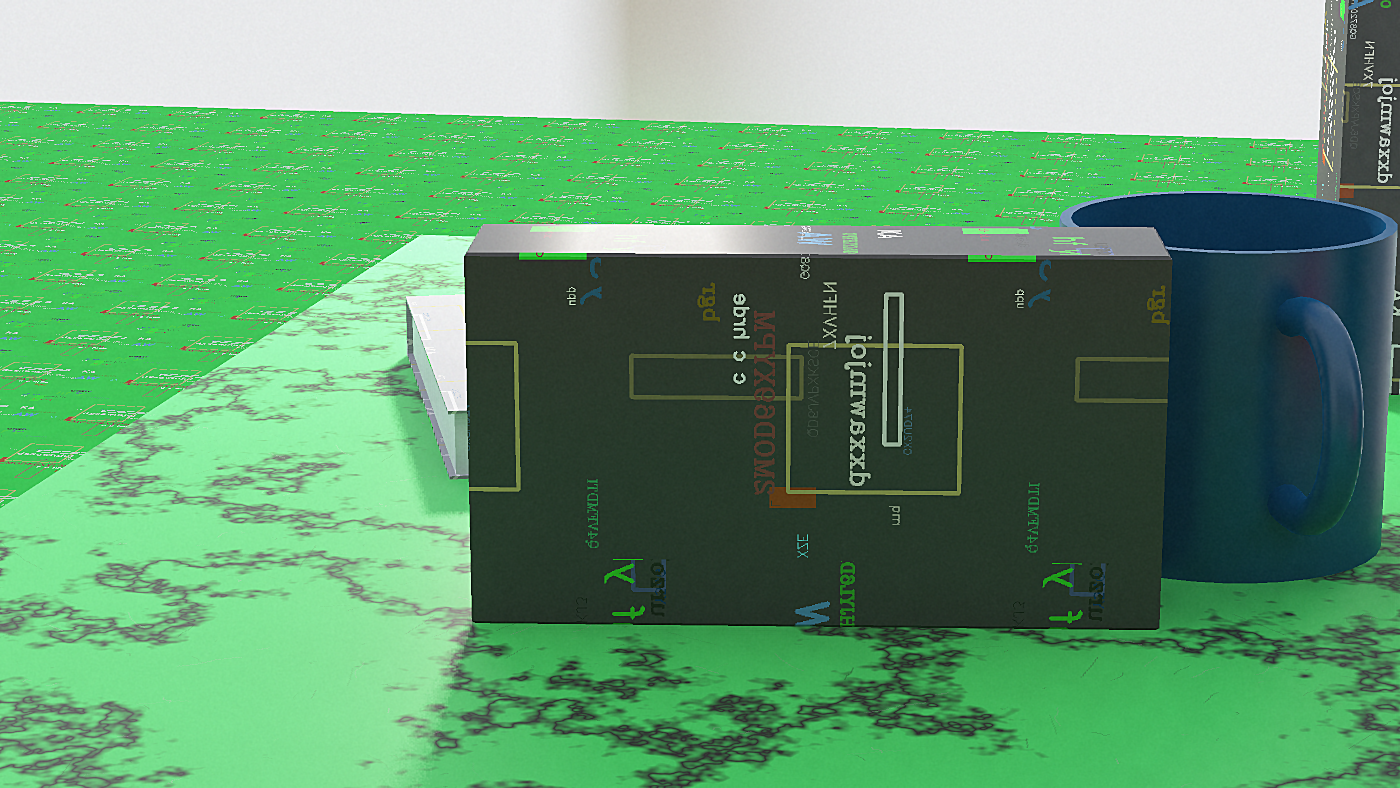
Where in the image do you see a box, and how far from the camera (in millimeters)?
[817,425], 752 millimeters

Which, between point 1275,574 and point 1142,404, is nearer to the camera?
point 1142,404

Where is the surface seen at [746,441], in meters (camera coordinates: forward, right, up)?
(0.754, 0.012, -0.012)

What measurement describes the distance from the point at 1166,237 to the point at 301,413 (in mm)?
288

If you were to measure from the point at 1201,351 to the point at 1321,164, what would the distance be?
0.947 feet

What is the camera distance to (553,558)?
2.505 ft

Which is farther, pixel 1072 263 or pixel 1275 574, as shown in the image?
pixel 1275 574

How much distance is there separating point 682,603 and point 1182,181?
4.293 metres

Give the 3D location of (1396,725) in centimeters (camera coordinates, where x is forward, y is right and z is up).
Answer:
(69.6, 15.9, -7.6)

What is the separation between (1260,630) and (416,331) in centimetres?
36.9

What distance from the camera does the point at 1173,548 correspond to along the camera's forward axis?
801 millimetres

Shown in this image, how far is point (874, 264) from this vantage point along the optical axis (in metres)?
0.742

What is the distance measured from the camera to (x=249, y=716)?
2.309 feet

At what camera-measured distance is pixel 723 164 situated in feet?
16.855

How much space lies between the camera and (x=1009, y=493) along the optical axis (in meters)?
0.755

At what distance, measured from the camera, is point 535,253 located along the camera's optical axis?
2.446ft

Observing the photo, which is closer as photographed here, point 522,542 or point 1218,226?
point 522,542

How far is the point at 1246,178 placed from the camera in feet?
16.376
